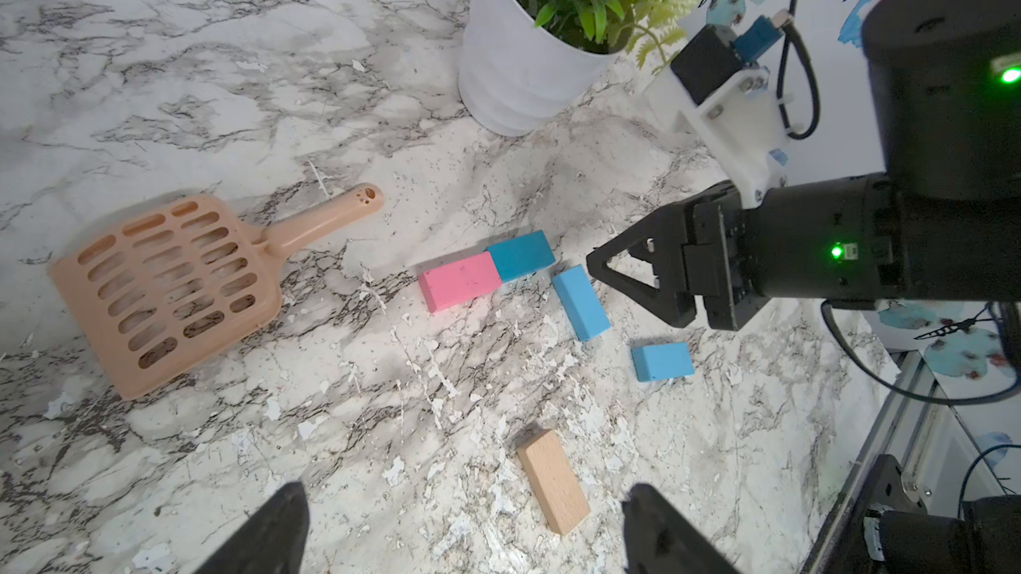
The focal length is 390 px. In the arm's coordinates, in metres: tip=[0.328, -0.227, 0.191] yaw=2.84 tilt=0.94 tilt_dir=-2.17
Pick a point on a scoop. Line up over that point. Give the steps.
Scoop: pixel (170, 288)
Spot straight below the gripper: (356, 473)
Gap right in the picture ≈ -0.116 m
Gap up in the picture ≈ 0.091 m
Picture right, in the arm's axes = (cos(yaw), sin(yaw)) = (cos(2.84), sin(2.84)) = (-0.955, 0.297)
Picture up, in the arm's axes = (-sin(yaw), cos(yaw)) = (-0.297, -0.955)
Move = gap right × picture right + gap up × picture up = -0.116 × (-0.955, 0.297) + 0.091 × (-0.297, -0.955) = (0.084, -0.121) m
Target = tip + move = (0.328, -0.227) + (0.084, -0.121) = (0.412, -0.348) m
Distance to move = √(0.084² + (-0.121)²) = 0.147 m
Lined up before moving (within 0.02 m)? 0.147 ≥ 0.02, so no
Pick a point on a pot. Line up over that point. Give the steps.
Pot: pixel (516, 70)
Spot straight below the gripper: (356, 473)
Gap right in the picture ≈ 0.079 m
Gap up in the picture ≈ 0.264 m
Picture right, in the arm's axes = (cos(yaw), sin(yaw)) = (cos(2.84), sin(2.84)) = (-0.955, 0.297)
Picture up, in the arm's axes = (-sin(yaw), cos(yaw)) = (-0.297, -0.955)
Move = gap right × picture right + gap up × picture up = 0.079 × (-0.955, 0.297) + 0.264 × (-0.297, -0.955) = (-0.154, -0.229) m
Target = tip + move = (0.328, -0.227) + (-0.154, -0.229) = (0.174, -0.456) m
Distance to move = √((-0.154)² + (-0.229)²) = 0.276 m
Lined up before moving (within 0.02 m)? 0.276 ≥ 0.02, so no
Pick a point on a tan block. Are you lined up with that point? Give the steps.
Tan block: pixel (552, 481)
Spot straight below the gripper: (356, 473)
Gap right in the picture ≈ 0.135 m
Gap up in the picture ≈ -0.005 m
Picture right, in the arm's axes = (cos(yaw), sin(yaw)) = (cos(2.84), sin(2.84)) = (-0.955, 0.297)
Picture up, in the arm's axes = (-sin(yaw), cos(yaw)) = (-0.297, -0.955)
Move = gap right × picture right + gap up × picture up = 0.135 × (-0.955, 0.297) + (-0.005) × (-0.297, -0.955) = (-0.127, 0.045) m
Target = tip + move = (0.328, -0.227) + (-0.127, 0.045) = (0.201, -0.182) m
Distance to move = √((-0.127)² + 0.045²) = 0.135 m
Lined up (within 0.02 m)? 0.135 ≥ 0.02, so no
